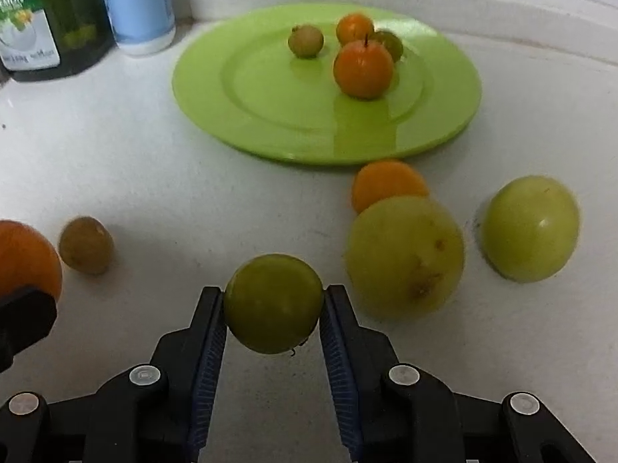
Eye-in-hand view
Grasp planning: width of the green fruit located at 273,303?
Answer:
28 mm
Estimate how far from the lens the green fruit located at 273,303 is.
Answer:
107 mm
